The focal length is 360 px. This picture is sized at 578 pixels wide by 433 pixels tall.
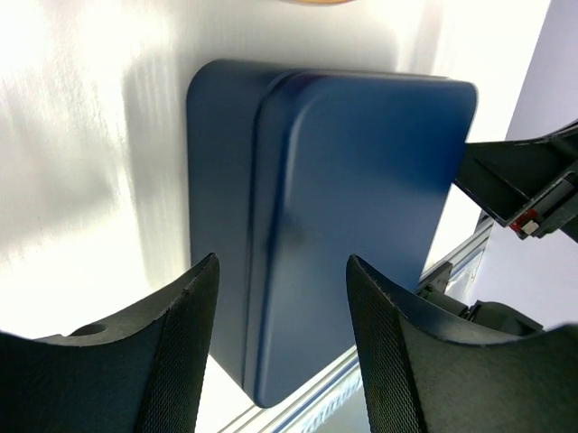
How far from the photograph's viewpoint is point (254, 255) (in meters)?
0.156

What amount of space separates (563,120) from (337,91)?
641 mm

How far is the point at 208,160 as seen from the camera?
163 mm

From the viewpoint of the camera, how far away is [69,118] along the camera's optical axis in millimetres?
134

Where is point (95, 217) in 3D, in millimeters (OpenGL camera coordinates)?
(-86, 0, -155)

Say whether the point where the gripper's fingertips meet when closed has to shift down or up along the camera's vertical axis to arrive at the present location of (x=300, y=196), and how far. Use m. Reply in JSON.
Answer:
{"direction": "up", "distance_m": 0.027}

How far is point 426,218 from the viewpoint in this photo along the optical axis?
25.2cm

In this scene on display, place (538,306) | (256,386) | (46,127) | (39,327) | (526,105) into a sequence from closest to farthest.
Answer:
(46,127)
(39,327)
(256,386)
(526,105)
(538,306)

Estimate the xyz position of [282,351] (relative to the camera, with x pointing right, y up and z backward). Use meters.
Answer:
(-0.004, -0.068, -0.182)

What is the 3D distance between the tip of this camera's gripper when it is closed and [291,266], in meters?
0.010

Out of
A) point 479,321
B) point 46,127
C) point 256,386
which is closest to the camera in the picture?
point 46,127

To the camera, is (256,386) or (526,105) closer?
(256,386)

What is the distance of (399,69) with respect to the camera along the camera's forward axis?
278mm

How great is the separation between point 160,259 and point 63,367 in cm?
14.4

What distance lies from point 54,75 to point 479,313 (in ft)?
1.636

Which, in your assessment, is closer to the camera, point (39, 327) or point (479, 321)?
point (39, 327)

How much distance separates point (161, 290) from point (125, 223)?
7.8 centimetres

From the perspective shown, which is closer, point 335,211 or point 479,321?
point 335,211

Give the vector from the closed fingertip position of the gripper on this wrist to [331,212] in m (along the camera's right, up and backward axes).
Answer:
(0.023, 0.021, -0.014)

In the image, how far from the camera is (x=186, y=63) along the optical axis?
0.518ft

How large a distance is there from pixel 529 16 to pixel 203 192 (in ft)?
1.608

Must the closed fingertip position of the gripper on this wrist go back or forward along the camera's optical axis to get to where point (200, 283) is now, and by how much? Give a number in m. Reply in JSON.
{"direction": "back", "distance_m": 0.038}

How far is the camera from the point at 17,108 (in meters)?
0.122

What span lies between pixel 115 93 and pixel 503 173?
255 mm

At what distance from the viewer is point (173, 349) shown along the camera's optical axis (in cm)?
8.5

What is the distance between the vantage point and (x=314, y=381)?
0.384 meters

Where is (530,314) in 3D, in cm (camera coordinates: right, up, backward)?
(49.5, -19.7, -72.1)
